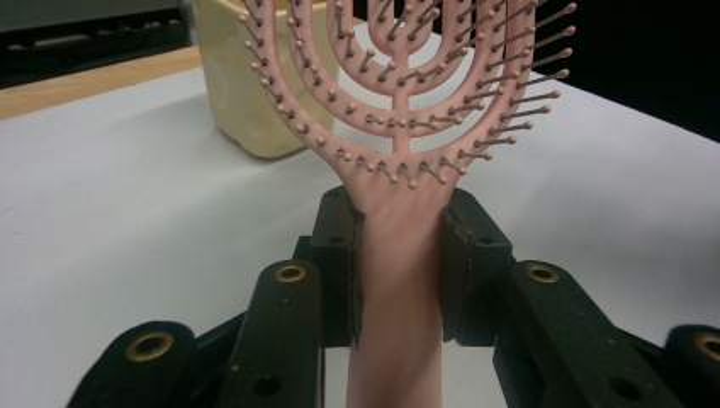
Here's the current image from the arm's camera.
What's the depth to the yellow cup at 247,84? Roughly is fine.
10 in.

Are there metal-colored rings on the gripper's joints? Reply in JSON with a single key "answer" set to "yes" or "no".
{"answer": "yes"}

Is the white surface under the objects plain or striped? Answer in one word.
Plain

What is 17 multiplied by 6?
It is 102.

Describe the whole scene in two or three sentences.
A dark gripper holds a pink hairbrush by its handle, with the bristled head pointing away from the camera. Behind it, a pale yellow container stands on a white surface. The background is mostly dark, with a strip of light wood visible at the left.

